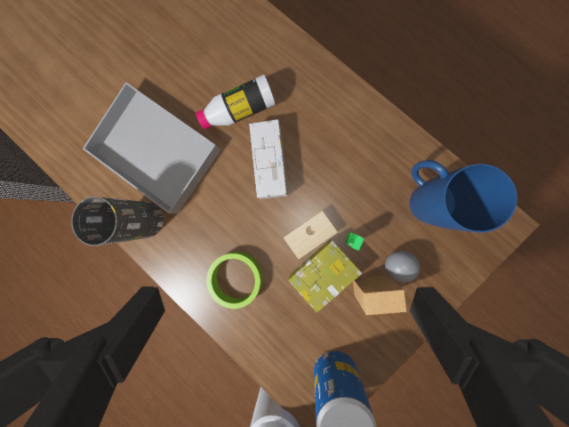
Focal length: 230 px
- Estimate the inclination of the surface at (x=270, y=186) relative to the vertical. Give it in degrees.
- 90 deg.
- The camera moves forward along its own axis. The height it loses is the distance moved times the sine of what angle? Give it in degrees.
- 85 deg.
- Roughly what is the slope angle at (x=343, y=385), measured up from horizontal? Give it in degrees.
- 90 deg.
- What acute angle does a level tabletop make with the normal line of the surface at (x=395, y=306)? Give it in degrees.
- 90 deg.
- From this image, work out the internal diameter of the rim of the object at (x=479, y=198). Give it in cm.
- 7.8 centimeters.
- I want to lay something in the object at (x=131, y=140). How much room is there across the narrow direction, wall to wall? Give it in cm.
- 13.7 centimeters.
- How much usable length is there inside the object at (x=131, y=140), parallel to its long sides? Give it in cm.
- 19.5 centimeters.
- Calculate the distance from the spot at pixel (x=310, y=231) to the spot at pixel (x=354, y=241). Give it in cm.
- 8.0 centimeters.
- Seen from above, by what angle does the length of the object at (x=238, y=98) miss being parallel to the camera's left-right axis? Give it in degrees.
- 22 deg.
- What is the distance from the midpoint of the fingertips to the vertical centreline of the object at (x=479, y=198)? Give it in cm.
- 22.3 centimeters.
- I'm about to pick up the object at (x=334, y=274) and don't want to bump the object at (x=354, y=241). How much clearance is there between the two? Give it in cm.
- 1.4 centimeters.
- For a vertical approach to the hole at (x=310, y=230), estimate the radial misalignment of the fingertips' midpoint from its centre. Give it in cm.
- 2.1 centimeters.
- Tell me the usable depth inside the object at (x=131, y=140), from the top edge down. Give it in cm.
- 2.6 centimeters.
